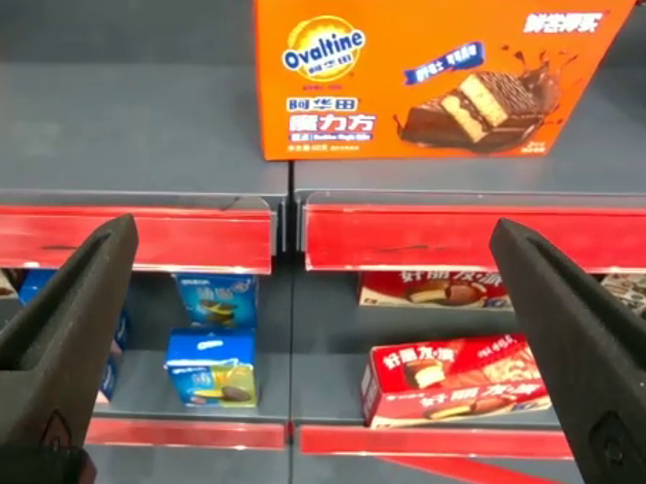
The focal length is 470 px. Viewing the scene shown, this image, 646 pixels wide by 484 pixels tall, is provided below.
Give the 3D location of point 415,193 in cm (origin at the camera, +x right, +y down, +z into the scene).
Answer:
(5.0, -2.7, 26.2)

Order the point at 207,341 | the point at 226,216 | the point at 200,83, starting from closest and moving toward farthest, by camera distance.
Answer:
the point at 226,216 → the point at 200,83 → the point at 207,341

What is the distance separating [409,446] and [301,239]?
40.8 cm

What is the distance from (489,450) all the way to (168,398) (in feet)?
1.293

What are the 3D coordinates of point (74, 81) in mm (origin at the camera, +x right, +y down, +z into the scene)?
(-179, -116, 321)

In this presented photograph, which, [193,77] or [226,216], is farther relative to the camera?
[193,77]

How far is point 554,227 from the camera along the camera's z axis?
0.271m

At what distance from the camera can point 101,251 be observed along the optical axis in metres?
0.099

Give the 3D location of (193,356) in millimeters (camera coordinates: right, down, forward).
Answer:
(-135, 120, 476)

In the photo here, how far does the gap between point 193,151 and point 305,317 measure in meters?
0.409

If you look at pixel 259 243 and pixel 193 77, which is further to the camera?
pixel 193 77

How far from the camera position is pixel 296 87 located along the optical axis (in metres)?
0.239

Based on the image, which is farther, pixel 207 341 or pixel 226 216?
pixel 207 341

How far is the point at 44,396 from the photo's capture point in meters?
0.070

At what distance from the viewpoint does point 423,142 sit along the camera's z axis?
271 millimetres

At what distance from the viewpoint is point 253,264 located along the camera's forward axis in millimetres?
273

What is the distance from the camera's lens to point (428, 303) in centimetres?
66.5

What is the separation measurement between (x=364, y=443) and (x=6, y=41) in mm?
557

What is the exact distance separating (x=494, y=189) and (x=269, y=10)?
0.499ft

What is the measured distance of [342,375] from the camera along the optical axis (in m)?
0.603

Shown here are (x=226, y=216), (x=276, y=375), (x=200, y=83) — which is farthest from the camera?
(x=276, y=375)

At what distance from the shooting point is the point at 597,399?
85 millimetres

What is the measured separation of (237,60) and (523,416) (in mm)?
510
